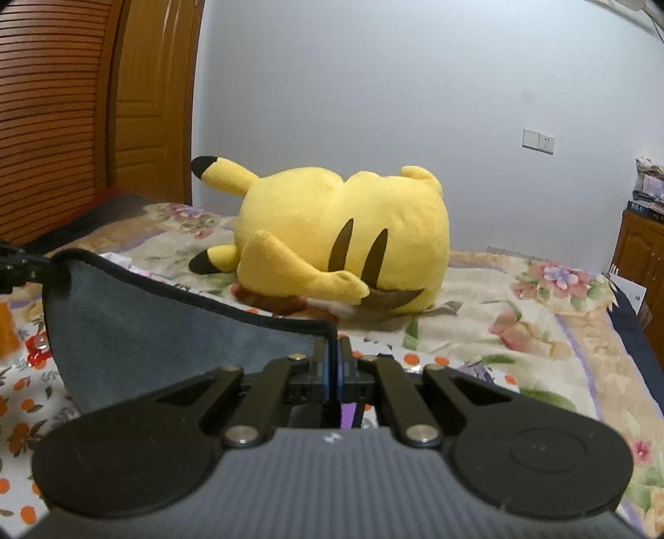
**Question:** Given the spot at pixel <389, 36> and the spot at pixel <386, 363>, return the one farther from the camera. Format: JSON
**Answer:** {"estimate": "spot at pixel <389, 36>"}

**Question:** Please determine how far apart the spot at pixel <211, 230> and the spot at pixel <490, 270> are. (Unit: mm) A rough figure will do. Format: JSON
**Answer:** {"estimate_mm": 752}

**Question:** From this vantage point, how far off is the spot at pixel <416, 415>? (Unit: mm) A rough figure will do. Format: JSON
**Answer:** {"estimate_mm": 62}

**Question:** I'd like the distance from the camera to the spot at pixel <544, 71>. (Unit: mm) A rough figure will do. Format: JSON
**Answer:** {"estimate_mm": 982}

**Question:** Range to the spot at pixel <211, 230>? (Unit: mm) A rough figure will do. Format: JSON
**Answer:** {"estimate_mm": 830}

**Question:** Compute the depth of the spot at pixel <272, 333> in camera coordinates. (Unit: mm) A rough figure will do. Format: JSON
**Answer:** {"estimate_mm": 166}

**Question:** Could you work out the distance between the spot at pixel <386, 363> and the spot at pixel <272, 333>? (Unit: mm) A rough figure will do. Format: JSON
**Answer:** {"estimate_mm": 87}

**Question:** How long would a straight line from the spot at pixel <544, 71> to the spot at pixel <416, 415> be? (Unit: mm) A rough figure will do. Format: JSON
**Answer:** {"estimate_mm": 1695}

